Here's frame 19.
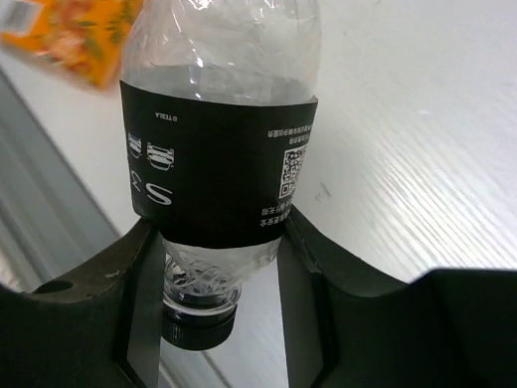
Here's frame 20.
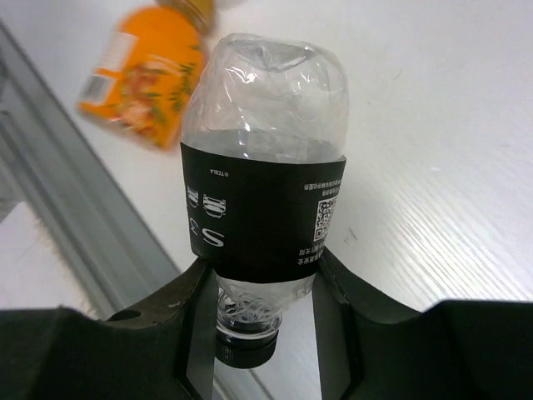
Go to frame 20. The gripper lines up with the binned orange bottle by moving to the left.
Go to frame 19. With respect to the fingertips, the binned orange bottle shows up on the left side of the frame.
